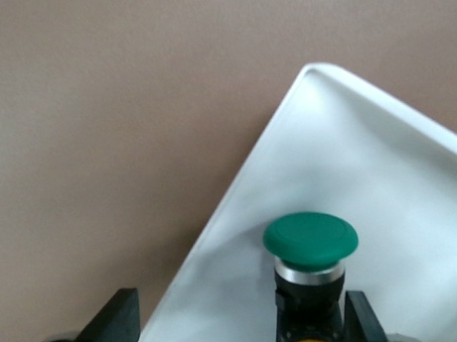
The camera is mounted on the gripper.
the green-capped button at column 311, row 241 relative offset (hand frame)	2.8 cm right / 2.6 cm up / 0.3 cm forward
